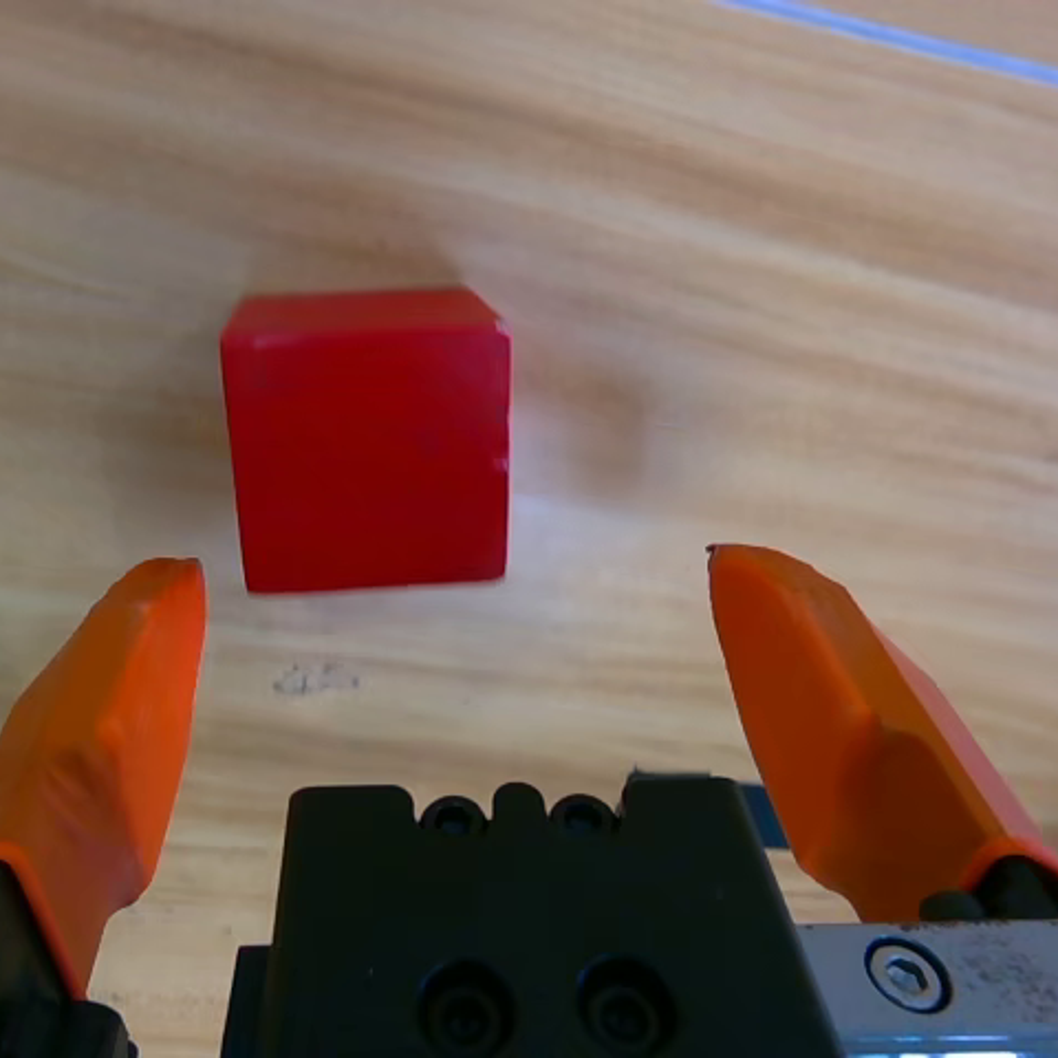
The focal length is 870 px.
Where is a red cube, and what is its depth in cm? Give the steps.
Location: (366, 397)
Edges: (231, 445), (506, 435)
Span in pixels = √((506 − 231)² + (445 − 435)²) = 275 px
Real span ≈ 3.9 cm
Depth = focal length × real span / span in pixels = 870 × 3.9 / 275 = 12.3 cm
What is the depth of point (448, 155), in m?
0.146
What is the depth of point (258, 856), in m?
0.203
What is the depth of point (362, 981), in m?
0.064
